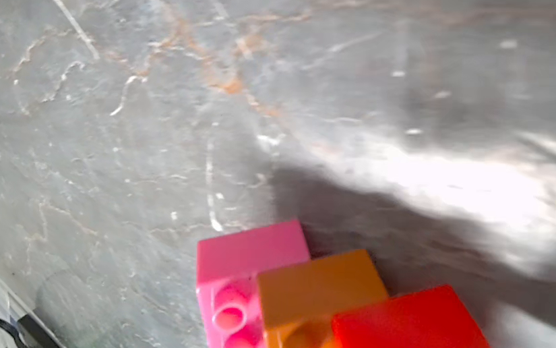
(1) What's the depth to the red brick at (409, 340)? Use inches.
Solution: 4.0 inches
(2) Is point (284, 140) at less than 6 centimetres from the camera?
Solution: no
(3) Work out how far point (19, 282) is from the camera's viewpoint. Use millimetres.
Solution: 472 millimetres
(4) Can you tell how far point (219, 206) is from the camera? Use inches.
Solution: 6.8 inches
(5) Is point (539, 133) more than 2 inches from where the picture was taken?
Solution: yes
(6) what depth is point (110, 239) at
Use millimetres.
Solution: 265 millimetres
